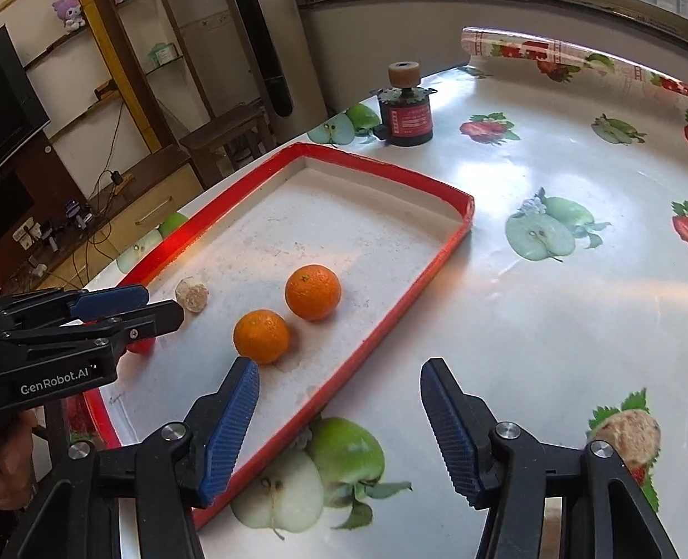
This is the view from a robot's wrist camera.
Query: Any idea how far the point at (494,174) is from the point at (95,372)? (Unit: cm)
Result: 33.7 centimetres
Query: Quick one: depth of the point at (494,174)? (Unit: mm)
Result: 295 millimetres
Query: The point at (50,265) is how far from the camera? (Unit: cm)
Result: 123.5 centimetres
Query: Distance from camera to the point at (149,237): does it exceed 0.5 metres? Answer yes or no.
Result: no
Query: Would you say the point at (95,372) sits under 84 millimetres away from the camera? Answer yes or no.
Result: no
